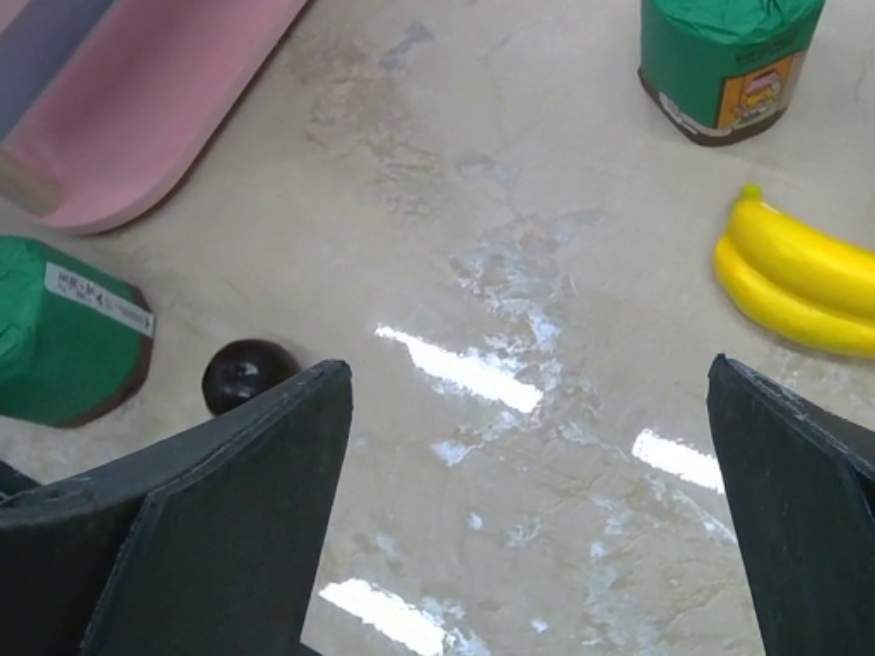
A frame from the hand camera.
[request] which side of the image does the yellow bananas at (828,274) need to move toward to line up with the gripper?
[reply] left
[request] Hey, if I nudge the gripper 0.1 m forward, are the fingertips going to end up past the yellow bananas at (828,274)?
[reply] nope
